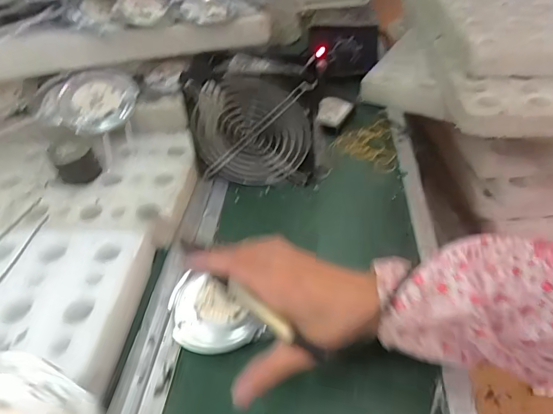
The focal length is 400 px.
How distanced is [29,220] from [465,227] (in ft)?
2.421

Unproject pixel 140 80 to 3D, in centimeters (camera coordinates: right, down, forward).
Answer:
(-20.2, -18.9, 60.1)

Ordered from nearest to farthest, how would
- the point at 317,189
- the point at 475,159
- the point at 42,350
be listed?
the point at 42,350 < the point at 317,189 < the point at 475,159

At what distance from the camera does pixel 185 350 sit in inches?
13.94

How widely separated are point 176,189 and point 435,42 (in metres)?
0.492

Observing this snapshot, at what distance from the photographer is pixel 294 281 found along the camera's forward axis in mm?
299

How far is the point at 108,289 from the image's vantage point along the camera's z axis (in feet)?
1.225

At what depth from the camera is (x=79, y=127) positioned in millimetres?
541

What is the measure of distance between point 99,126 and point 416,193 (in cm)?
42.3

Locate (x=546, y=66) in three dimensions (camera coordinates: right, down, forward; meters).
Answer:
(0.356, -0.185, 0.533)

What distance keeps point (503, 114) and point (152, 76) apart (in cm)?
47.7

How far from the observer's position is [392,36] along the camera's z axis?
920 mm

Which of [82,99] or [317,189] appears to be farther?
[82,99]

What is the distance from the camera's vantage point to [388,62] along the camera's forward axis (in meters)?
0.666

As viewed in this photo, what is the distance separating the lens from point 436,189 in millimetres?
794

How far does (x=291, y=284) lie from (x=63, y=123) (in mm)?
429

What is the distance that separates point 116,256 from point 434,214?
2.025 ft

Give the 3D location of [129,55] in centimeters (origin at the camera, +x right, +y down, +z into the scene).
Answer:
(-20.8, -21.3, 57.0)

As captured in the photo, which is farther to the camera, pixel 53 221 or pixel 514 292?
pixel 53 221

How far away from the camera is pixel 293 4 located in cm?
100.5

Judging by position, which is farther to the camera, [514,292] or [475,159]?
[475,159]

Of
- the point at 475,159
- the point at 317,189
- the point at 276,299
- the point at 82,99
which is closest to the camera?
the point at 276,299

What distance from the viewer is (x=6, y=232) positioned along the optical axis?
1.513ft
